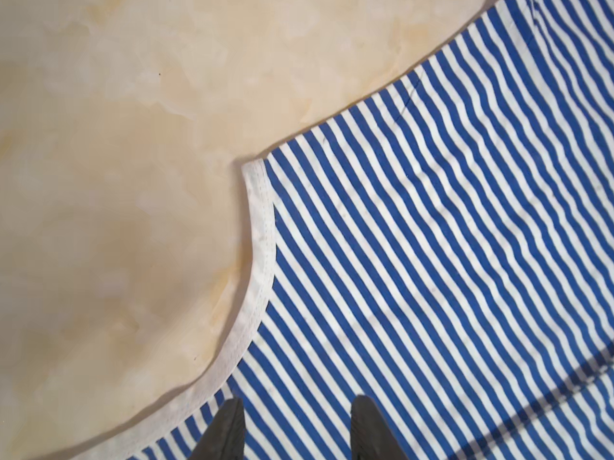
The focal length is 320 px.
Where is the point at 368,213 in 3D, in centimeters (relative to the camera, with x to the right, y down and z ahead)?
(3.5, -0.9, 18.5)

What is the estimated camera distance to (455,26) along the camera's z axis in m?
0.19

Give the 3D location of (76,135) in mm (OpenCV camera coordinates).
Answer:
(-122, -47, 167)

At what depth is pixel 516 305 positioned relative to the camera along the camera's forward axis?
19.6 cm

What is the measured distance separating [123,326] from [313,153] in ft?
0.45

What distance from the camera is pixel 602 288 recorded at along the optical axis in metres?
0.20

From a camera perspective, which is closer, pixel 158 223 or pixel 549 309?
pixel 158 223

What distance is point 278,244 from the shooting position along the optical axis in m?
0.18

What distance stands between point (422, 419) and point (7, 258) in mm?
244

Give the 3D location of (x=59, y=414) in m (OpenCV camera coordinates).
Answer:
(-0.133, 0.093, 0.166)

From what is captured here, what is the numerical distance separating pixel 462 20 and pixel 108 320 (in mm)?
253

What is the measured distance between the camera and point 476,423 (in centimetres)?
19.4

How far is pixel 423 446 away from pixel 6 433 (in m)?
0.23

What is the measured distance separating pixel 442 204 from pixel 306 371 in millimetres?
118

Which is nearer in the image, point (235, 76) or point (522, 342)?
point (235, 76)

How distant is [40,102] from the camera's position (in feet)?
0.54

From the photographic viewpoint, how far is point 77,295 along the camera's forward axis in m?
0.17

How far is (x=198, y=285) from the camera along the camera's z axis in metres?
0.17

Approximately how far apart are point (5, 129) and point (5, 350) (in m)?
0.11

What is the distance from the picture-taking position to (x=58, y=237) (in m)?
0.17
